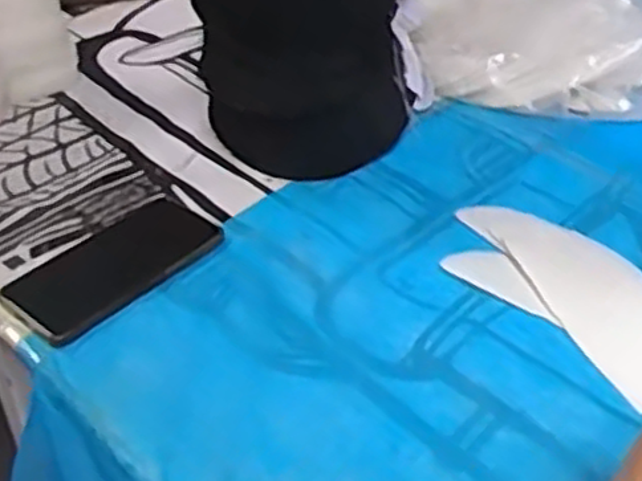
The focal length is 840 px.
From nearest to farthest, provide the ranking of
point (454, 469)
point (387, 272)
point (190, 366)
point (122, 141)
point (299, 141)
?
point (454, 469) → point (190, 366) → point (387, 272) → point (299, 141) → point (122, 141)

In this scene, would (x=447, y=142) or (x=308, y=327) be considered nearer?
(x=308, y=327)

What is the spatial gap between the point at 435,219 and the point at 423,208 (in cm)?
1.6

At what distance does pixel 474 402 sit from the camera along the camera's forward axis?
1.805 ft

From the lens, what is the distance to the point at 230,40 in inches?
27.50

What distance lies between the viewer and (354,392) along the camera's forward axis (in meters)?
0.552

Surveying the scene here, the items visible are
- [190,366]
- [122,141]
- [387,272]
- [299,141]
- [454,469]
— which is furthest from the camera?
[122,141]

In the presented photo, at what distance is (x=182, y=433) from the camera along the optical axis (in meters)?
0.535

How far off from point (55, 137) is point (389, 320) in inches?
15.96

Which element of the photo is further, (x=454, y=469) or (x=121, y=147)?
(x=121, y=147)

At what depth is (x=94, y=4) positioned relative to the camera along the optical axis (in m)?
1.070

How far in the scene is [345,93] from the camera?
704 mm

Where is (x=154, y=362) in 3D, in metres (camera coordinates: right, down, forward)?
(-0.114, 0.083, 0.575)

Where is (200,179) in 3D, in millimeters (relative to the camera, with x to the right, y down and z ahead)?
(-107, -54, 751)

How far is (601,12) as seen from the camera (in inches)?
32.43

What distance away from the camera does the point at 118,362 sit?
577 mm

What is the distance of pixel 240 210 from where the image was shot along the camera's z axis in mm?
722

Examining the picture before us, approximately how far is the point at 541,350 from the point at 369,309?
0.125m

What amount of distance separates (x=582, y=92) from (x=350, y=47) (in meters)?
0.255

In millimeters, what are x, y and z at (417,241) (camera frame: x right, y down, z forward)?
(77, 1, 676)

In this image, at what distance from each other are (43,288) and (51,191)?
0.421ft

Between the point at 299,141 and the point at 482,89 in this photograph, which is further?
the point at 482,89

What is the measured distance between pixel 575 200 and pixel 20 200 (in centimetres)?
47.9
